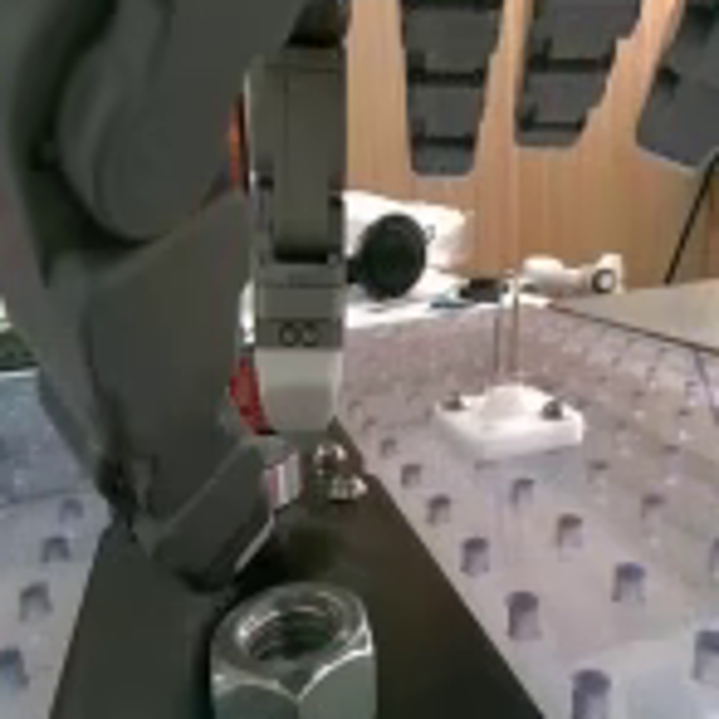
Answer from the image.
The camera is separated from the hex nut at <300, 716> by 2.8in.
Looking through the camera, pixel <22, 511> is about 8.1in away.
The z-distance from the camera to pixel <471, 403> is 8.9in.
Pixel <589, 129> appears at a camera distance of 113.0in.
From where the picture was taken, pixel <711, 212> is about 120.0in away.
Between pixel <202, 628> and pixel <462, 569>, the greater distance from the camera belongs to pixel <462, 569>.
The distance from the camera to pixel <193, 540> is 3.9in.
The vector from the hex nut at <300, 716> to pixel <589, 129> has a length of 121.1in.
